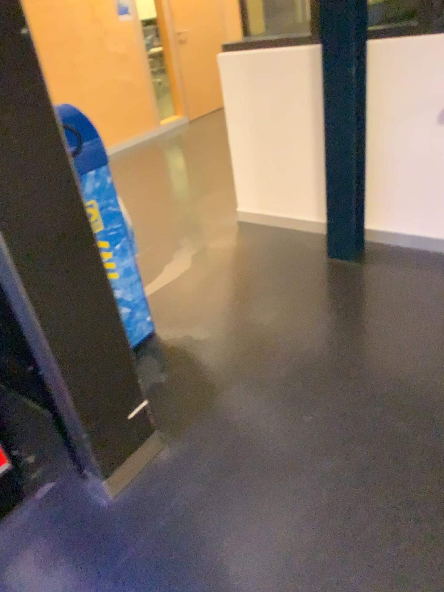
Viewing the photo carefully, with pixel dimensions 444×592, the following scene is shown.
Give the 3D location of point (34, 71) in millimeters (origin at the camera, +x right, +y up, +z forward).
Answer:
(-423, 495, 1110)

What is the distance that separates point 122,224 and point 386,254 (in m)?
1.46

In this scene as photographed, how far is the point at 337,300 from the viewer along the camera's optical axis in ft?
7.83

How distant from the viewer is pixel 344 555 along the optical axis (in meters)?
1.34

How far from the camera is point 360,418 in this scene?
1.74 meters

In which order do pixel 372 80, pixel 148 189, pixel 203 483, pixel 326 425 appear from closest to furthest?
1. pixel 203 483
2. pixel 326 425
3. pixel 372 80
4. pixel 148 189

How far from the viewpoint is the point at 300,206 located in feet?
10.2

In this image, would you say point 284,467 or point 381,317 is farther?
point 381,317

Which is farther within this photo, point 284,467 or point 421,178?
point 421,178

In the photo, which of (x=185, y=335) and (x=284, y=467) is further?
(x=185, y=335)

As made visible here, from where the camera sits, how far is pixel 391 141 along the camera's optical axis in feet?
8.32

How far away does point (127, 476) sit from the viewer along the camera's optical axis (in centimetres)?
165

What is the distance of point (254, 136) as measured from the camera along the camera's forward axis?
303 cm

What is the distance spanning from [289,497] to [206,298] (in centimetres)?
126

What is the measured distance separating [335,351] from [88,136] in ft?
4.43

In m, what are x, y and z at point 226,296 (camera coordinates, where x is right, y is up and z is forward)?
(0.03, -0.03, 2.57)

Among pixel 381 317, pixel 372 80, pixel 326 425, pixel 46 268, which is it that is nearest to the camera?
pixel 46 268

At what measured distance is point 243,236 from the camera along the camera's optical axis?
10.5ft

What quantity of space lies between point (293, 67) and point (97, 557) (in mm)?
2475

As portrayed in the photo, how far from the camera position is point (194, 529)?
4.82 feet

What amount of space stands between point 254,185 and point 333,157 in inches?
32.9

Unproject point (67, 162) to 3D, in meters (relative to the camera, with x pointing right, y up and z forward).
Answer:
(-0.38, 0.32, 1.21)

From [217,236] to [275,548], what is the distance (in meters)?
2.17
